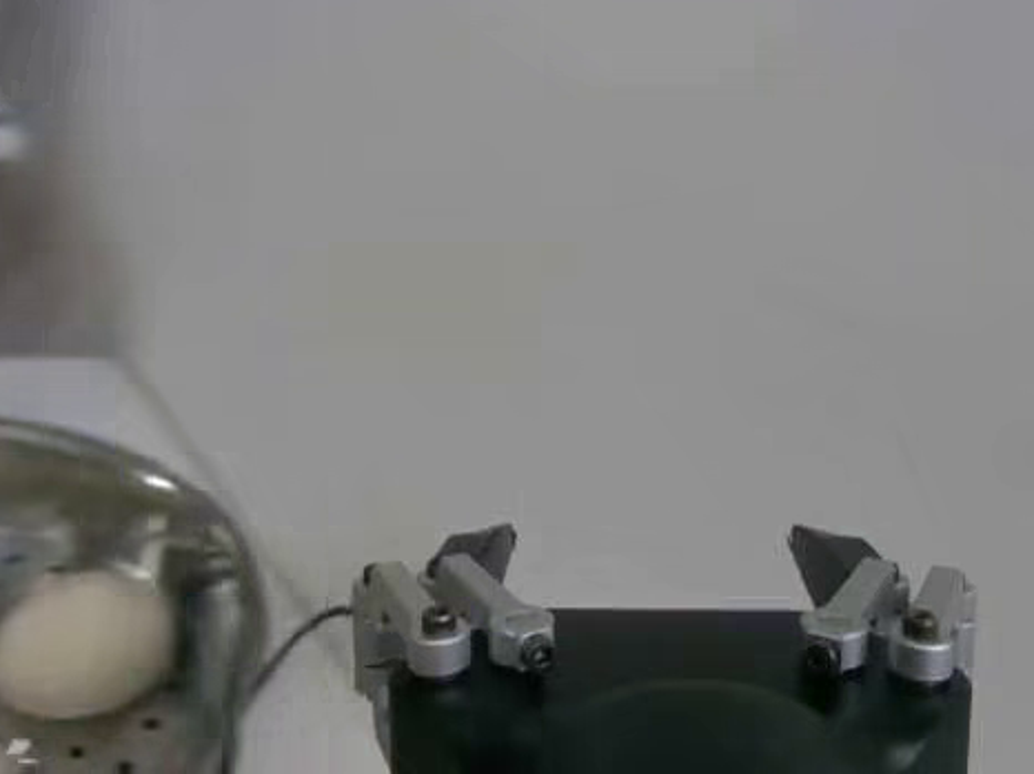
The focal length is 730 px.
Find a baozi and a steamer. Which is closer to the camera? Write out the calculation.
Baozi: at (83, 642), depth ≈ 34.4 cm
Steamer: at (203, 540), depth ≈ 39.2 cm
Depths: 34.4 < 39.2
Closer: baozi
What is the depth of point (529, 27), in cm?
48.9
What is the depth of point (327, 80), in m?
0.635
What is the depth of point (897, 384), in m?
0.353
